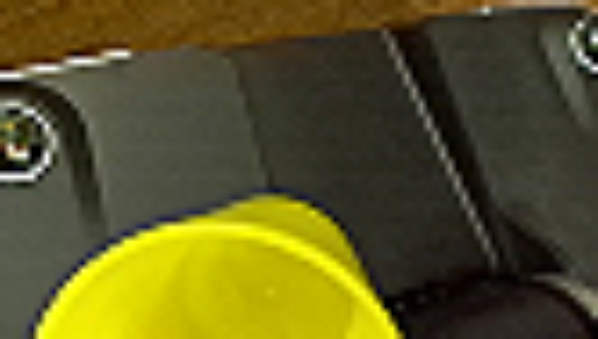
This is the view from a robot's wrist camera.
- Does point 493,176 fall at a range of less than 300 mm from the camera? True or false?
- False
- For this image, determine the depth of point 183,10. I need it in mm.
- 817 mm
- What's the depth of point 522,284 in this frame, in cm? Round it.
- 51 cm
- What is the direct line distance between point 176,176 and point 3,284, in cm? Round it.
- 13 cm
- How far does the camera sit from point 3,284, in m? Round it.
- 0.43 m
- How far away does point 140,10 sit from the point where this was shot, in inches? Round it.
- 32 in
